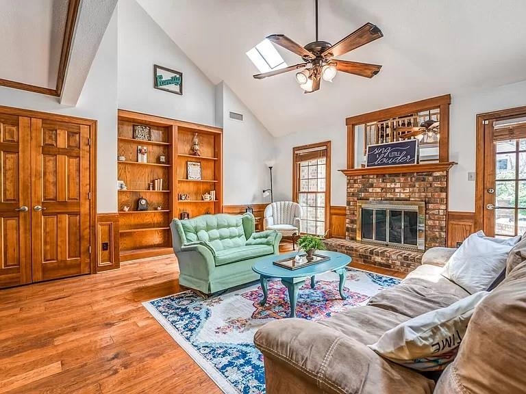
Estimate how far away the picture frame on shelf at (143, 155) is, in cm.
507.2
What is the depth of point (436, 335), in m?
0.916
